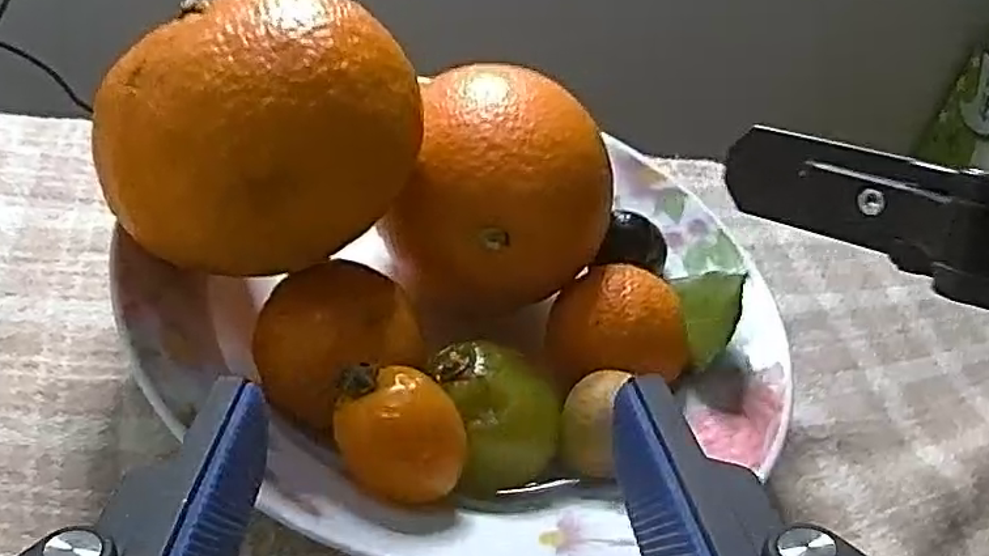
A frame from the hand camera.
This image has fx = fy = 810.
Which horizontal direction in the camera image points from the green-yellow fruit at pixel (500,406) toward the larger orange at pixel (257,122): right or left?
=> Left.
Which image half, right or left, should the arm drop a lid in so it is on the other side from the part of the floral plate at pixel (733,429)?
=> Left.
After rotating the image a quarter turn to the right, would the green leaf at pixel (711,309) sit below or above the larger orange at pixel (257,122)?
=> Below.
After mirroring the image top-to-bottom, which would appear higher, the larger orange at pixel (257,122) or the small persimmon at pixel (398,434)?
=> The small persimmon.
